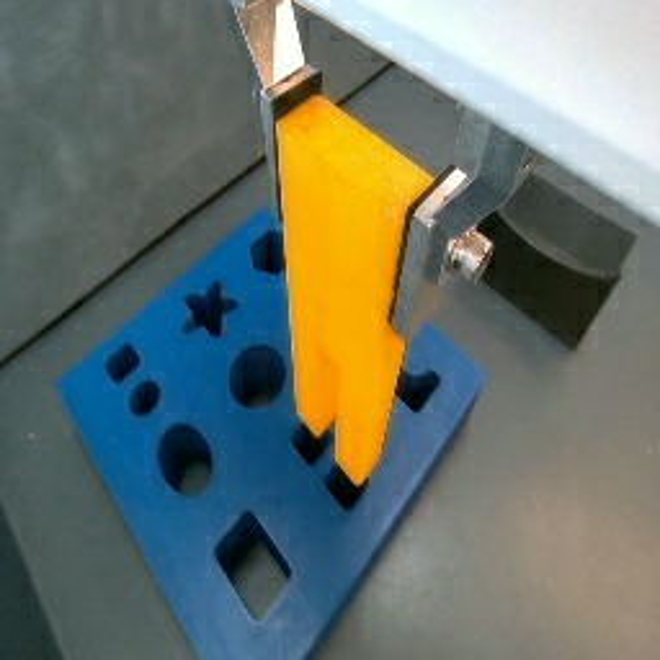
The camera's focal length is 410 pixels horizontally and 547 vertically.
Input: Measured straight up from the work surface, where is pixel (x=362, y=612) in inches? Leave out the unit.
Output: 0.0
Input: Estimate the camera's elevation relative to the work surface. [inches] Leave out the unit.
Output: 11.7
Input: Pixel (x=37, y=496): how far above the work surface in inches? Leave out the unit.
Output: 0.0
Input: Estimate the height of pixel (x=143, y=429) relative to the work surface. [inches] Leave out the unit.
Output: 1.9
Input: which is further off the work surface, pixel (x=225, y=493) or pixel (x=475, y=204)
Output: pixel (x=475, y=204)
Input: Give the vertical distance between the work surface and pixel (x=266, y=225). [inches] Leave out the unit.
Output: 1.8
